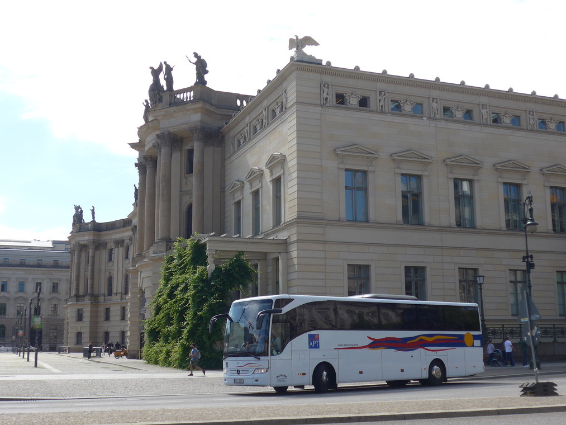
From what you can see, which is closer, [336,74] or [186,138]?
[336,74]

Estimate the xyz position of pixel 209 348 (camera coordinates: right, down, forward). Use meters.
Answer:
(-4.41, 8.16, 43.52)

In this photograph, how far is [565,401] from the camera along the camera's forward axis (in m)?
17.8

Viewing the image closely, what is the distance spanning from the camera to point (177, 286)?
159 feet

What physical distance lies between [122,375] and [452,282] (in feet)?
67.2

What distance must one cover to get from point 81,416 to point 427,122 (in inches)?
1348

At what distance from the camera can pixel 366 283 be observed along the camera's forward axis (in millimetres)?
42997

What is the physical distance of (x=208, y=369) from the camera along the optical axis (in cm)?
4315

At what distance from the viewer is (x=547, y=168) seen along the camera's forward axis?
48275 mm

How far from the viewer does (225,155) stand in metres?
57.9

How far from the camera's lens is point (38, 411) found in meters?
18.1

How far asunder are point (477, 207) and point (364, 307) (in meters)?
21.3

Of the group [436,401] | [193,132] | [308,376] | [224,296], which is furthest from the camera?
[193,132]

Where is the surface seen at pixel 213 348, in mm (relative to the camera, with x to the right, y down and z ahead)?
(-4202, 8213, 43802)

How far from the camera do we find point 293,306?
25952 millimetres

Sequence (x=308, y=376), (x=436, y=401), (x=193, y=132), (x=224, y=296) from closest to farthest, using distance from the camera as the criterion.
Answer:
(x=436, y=401)
(x=308, y=376)
(x=224, y=296)
(x=193, y=132)

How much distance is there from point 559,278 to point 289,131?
20.5 metres

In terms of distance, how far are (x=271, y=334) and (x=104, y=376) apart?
50.9 ft

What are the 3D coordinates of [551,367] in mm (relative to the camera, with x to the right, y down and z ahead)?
(14255, 8225, 38498)

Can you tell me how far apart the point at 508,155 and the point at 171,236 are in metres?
26.5

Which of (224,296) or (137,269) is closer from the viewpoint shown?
(224,296)

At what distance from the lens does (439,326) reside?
29.4 metres

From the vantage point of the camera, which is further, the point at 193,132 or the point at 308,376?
the point at 193,132
